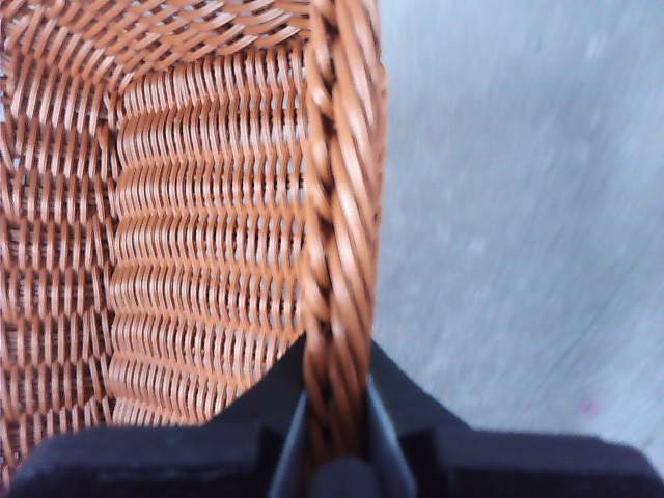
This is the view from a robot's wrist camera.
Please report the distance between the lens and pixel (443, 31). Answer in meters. 0.386 meters.
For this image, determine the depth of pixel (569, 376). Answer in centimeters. 30.7 centimeters.
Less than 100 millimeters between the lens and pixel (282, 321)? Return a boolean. False
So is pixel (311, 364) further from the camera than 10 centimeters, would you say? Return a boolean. False
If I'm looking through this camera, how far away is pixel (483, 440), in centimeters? 5.8 centimeters.
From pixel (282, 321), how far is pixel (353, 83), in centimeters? 10.5 centimeters.
